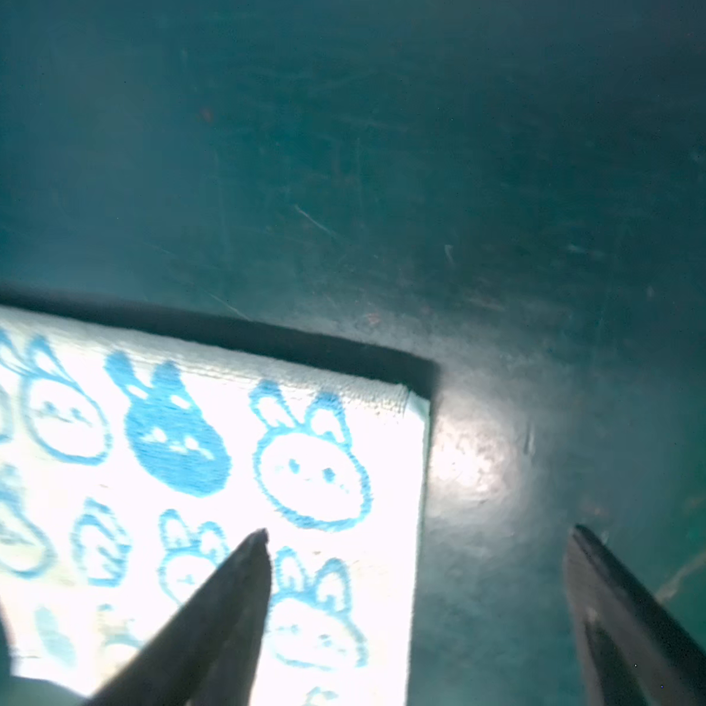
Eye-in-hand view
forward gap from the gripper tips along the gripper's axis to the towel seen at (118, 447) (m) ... 0.07
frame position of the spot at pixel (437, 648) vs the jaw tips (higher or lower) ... lower
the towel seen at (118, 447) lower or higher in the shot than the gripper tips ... higher
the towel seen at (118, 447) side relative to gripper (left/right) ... left
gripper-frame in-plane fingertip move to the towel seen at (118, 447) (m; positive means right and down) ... [-0.12, 0.03]
